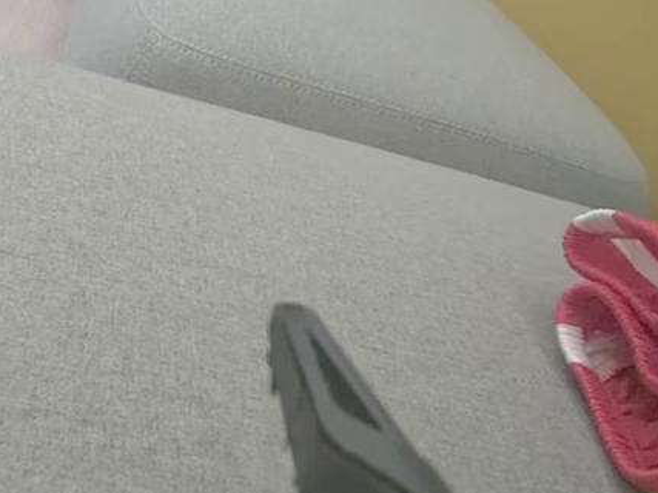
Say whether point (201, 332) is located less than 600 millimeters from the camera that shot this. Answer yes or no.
Yes.
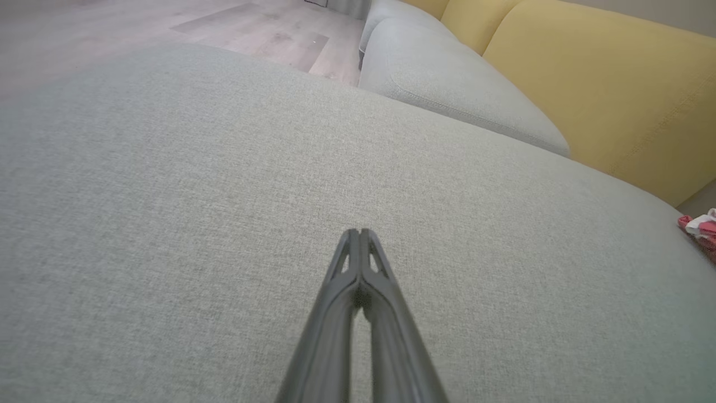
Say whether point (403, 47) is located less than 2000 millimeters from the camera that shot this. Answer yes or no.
Yes.
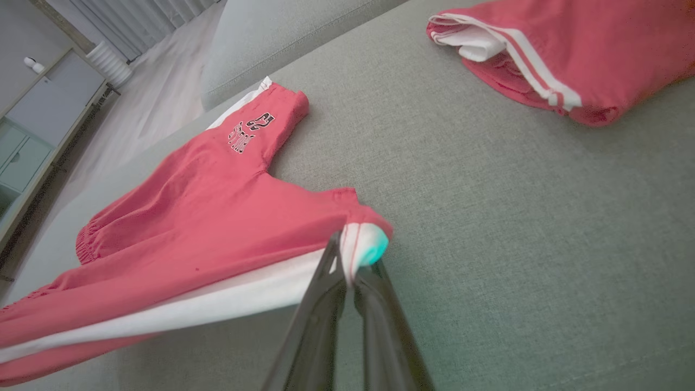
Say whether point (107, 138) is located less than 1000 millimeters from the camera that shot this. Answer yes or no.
No.
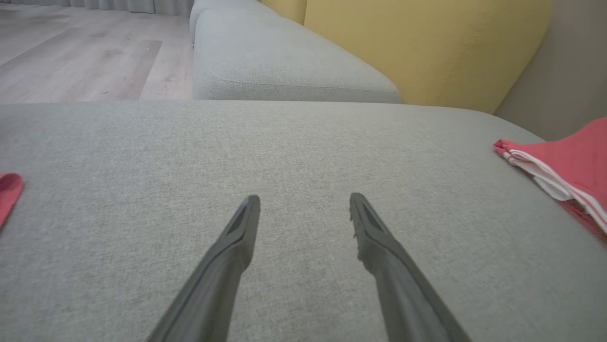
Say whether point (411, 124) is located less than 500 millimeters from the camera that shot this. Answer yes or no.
Yes.
